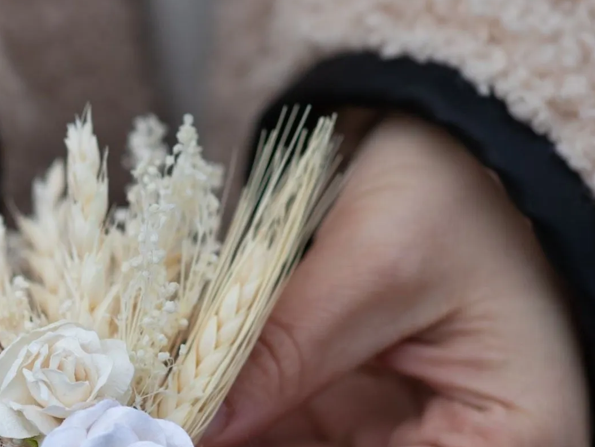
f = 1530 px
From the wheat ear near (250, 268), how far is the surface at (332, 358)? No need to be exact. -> 2 centimetres
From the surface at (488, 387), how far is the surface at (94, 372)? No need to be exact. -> 8 centimetres
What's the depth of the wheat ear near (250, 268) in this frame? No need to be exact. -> 28 centimetres
